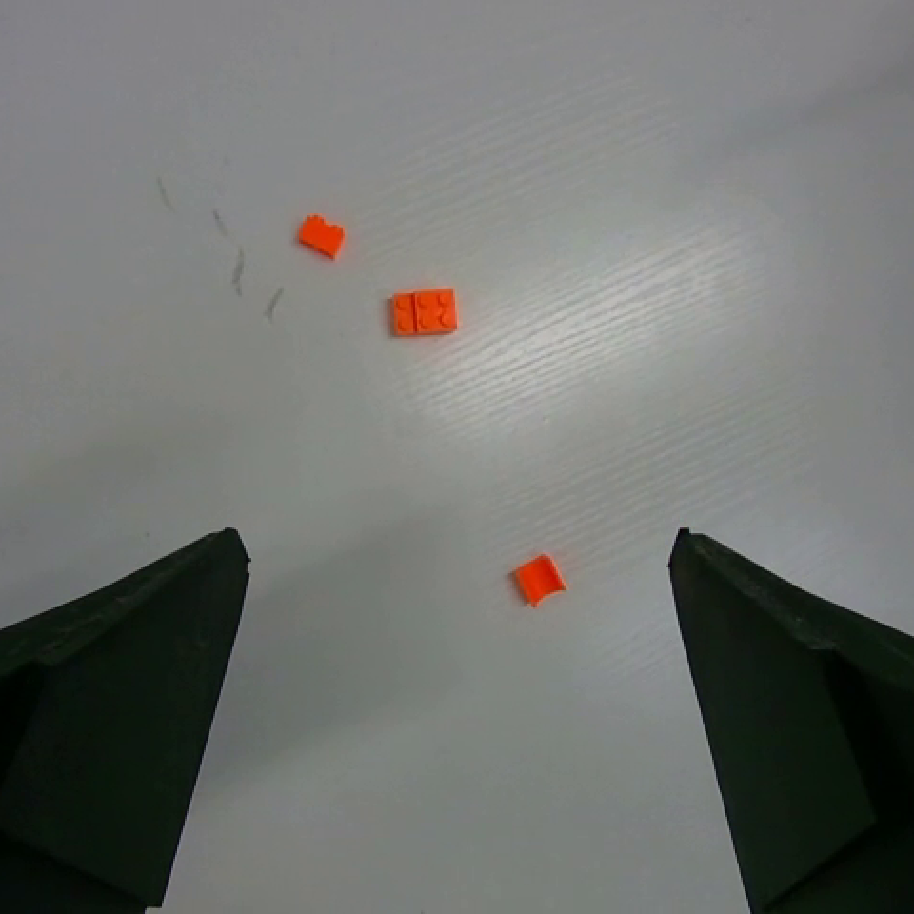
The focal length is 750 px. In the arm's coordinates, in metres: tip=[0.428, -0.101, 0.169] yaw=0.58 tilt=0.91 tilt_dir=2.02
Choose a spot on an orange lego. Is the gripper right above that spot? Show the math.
Orange lego: pixel (539, 579)
Going straight down, the gripper lands at: (406, 513)
Error right in the picture ≈ 0.055 m
Error up in the picture ≈ -0.029 m
Picture right, in the arm's axes = (cos(yaw), sin(yaw)) = (cos(0.58), sin(0.58)) = (0.836, 0.548)
Picture up, in the arm's axes = (-sin(yaw), cos(yaw)) = (-0.548, 0.836)
Move = error right × picture right + error up × picture up = 0.055 × (0.836, 0.548) + (-0.029) × (-0.548, 0.836) = (0.062, 0.006) m
Goal = tip + move = (0.428, -0.101) + (0.062, 0.006) = (0.490, -0.095) m
Distance to move = √(0.062² + 0.006²) = 0.062 m
Lined up (within 0.02 m)? 0.062 ≥ 0.02, so no
